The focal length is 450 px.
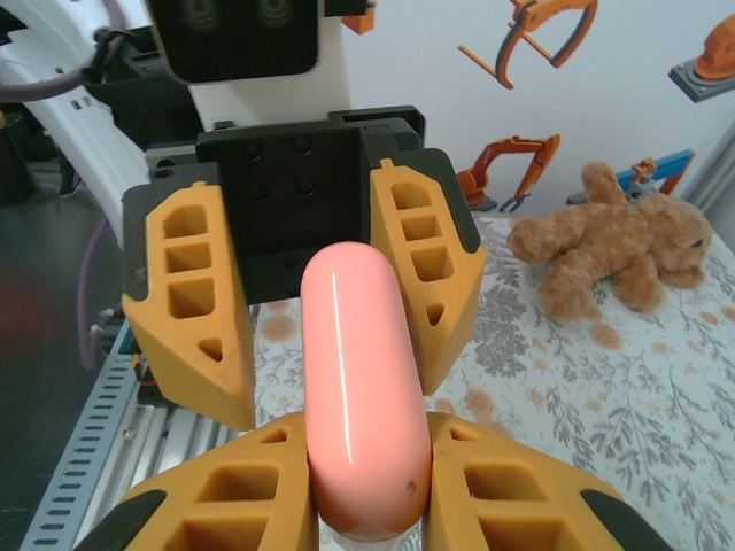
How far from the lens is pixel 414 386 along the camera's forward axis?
0.080 meters

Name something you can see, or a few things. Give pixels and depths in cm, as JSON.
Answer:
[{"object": "pink charging case", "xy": [365, 380], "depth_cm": 7.7}]

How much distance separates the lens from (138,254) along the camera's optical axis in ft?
0.375

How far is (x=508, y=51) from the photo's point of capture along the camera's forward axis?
61.2 centimetres

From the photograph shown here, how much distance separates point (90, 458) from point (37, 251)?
1.054 ft

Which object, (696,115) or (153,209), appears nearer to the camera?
(153,209)

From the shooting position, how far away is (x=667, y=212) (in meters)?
0.608

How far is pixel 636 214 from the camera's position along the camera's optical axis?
0.613 m

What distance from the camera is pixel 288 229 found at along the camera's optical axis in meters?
0.165

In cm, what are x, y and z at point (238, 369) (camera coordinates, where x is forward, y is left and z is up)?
(9.9, 2.9, -2.1)

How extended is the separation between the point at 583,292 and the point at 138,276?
0.519 m

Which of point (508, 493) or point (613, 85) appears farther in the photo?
point (613, 85)

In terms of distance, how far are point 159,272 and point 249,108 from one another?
2.74 inches

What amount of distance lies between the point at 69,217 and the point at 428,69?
1.809ft

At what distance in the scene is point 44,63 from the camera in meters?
0.305

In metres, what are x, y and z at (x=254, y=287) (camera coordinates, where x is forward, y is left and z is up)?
(0.172, 0.043, -0.005)

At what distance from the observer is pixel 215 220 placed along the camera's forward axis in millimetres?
121

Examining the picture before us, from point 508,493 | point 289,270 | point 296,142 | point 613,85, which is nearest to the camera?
point 508,493
